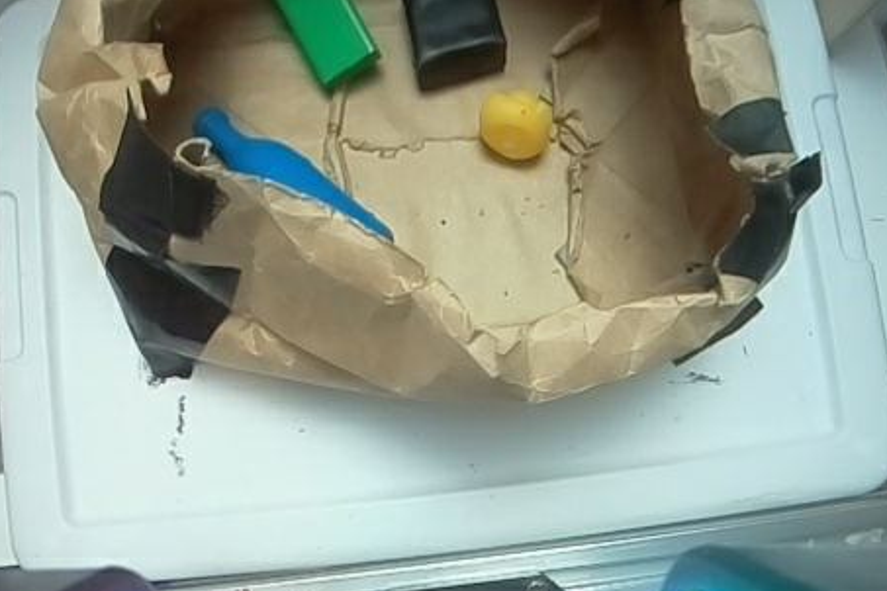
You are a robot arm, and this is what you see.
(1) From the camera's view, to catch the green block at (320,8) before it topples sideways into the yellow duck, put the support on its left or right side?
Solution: right
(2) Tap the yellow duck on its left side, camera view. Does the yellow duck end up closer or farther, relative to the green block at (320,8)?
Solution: farther
